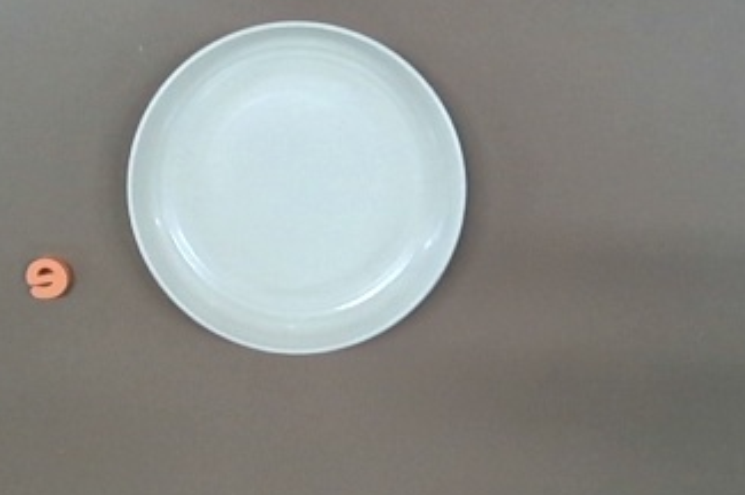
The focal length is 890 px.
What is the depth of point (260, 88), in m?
0.528
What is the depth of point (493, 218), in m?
0.551
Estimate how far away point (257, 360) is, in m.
0.569
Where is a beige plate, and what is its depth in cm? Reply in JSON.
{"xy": [296, 186], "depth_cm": 54.1}
